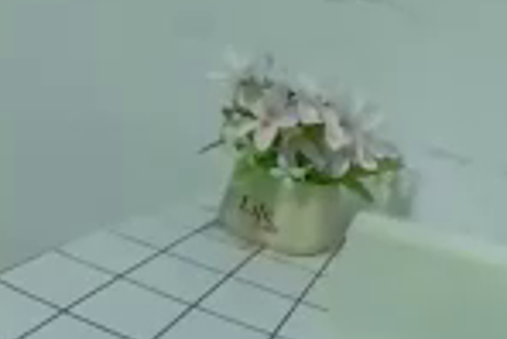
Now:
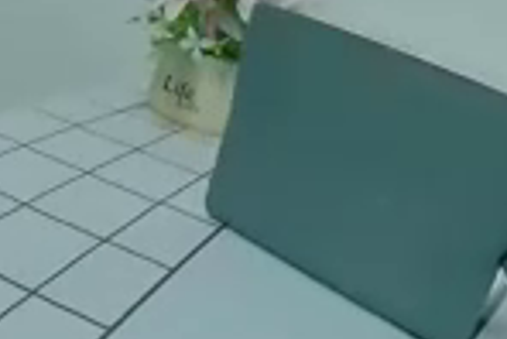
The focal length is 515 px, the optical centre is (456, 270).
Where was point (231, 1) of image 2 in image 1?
[315, 129]
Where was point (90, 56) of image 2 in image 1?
[140, 166]
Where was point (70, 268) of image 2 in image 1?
out of view
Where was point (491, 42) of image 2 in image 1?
out of view
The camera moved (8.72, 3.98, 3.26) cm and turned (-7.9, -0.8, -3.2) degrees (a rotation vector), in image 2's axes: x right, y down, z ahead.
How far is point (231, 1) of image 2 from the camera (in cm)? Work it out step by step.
Same point in image 1: (315, 129)
Lens distortion: too large to triangulate
Depth ~ 41.1 cm
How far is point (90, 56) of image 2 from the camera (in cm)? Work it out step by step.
Same point in image 1: (140, 166)
Lens distortion: too large to triangulate
Depth ~ 61.9 cm
